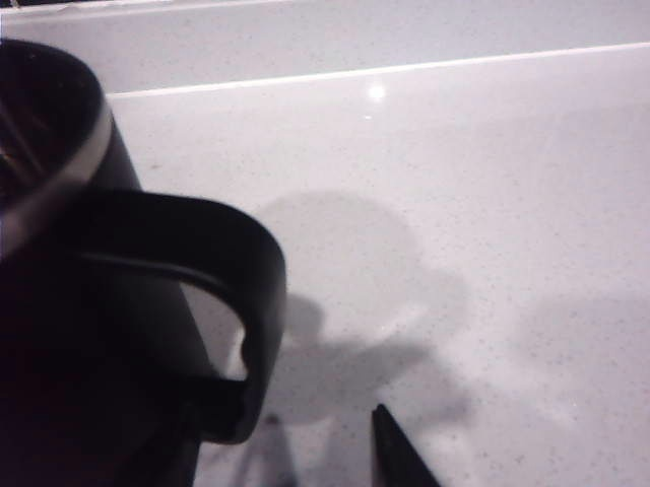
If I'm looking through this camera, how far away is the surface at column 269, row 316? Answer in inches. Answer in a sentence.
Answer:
From where the picture was taken, the surface at column 269, row 316 is about 3.4 inches away.
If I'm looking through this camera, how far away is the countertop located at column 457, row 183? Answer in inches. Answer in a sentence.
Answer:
From where the picture was taken, the countertop located at column 457, row 183 is about 9.6 inches away.
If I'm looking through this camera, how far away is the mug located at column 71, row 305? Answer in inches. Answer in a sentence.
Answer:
From where the picture was taken, the mug located at column 71, row 305 is about 3.3 inches away.
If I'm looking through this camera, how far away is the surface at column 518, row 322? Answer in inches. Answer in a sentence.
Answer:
From where the picture was taken, the surface at column 518, row 322 is about 7.2 inches away.
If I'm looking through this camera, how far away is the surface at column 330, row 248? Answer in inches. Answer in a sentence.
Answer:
From where the picture was taken, the surface at column 330, row 248 is about 8.4 inches away.
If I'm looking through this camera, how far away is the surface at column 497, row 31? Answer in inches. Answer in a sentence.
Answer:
From where the picture was taken, the surface at column 497, row 31 is about 12.9 inches away.
